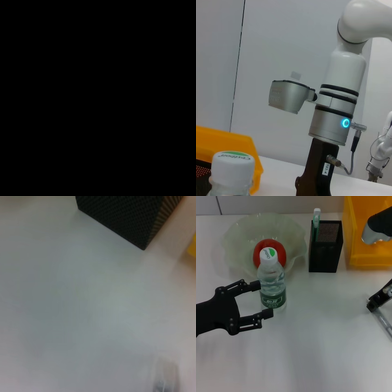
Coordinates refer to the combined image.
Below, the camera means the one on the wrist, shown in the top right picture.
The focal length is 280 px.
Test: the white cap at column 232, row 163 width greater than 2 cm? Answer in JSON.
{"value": true}

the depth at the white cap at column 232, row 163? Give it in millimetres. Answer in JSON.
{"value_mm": 198}

